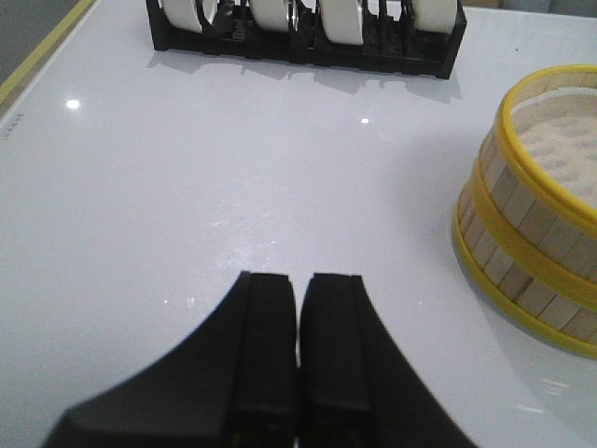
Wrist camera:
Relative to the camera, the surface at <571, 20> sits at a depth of 30.1 inches.
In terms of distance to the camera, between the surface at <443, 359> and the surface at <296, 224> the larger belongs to the surface at <296, 224>.
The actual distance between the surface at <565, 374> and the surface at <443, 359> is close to 3.6 inches.
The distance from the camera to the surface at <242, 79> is 23.4 inches.
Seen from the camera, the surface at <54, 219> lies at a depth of 16.7 inches.
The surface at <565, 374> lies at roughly 13.8 inches from the camera.
